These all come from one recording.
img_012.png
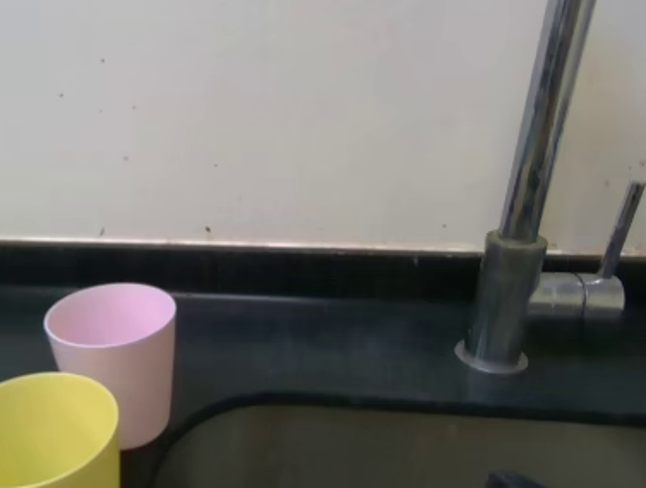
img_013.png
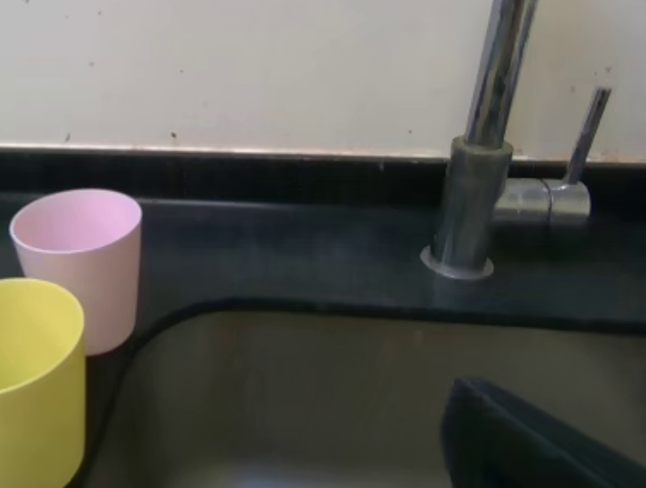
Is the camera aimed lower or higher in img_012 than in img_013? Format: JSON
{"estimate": "higher"}
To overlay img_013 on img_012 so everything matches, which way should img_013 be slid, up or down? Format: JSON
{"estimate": "down"}
